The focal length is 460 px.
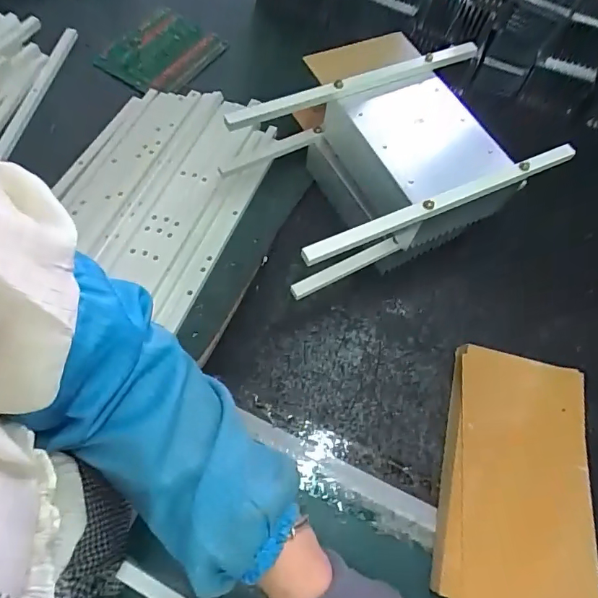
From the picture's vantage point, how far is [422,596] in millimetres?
399

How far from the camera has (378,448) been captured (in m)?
0.453

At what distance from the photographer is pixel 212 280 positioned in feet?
1.674

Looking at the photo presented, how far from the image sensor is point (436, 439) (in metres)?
0.461

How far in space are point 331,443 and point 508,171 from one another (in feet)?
1.010

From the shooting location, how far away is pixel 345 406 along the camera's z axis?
0.467 meters

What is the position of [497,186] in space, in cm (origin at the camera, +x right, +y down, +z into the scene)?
(18.4, -10.4, 43.0)

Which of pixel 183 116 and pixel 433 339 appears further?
pixel 183 116

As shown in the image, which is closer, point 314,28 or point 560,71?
point 560,71

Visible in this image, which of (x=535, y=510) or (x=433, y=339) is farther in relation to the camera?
(x=433, y=339)

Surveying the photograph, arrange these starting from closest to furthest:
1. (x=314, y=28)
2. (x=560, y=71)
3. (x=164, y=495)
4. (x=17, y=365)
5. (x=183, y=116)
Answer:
(x=17, y=365) → (x=164, y=495) → (x=183, y=116) → (x=560, y=71) → (x=314, y=28)

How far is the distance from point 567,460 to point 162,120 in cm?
57.9

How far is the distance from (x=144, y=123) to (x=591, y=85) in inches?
23.69

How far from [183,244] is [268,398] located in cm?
18.6

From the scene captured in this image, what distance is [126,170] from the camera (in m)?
0.541

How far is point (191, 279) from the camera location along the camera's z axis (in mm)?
495

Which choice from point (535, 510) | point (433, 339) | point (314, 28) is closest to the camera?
point (535, 510)

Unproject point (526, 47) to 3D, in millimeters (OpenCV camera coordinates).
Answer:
(306, -339, 624)

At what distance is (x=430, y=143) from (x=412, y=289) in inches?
6.12

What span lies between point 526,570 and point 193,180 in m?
0.504

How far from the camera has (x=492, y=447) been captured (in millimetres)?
452

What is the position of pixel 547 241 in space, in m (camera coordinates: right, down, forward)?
(0.301, -0.070, 0.561)

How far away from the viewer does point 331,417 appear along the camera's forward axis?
46.1 centimetres
